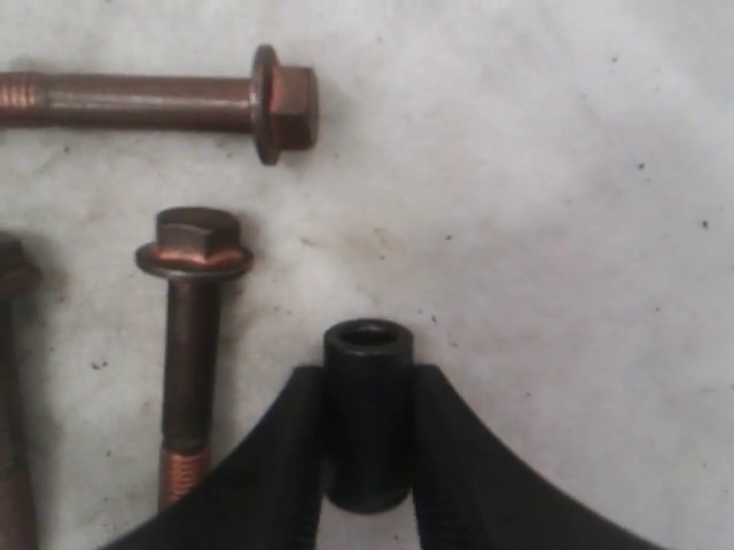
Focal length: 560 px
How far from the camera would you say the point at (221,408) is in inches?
4.7 in

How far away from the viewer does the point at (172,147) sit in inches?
4.2 in

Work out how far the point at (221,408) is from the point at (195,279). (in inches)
1.4 in

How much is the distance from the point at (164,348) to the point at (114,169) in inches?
1.5 in

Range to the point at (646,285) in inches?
4.7 in

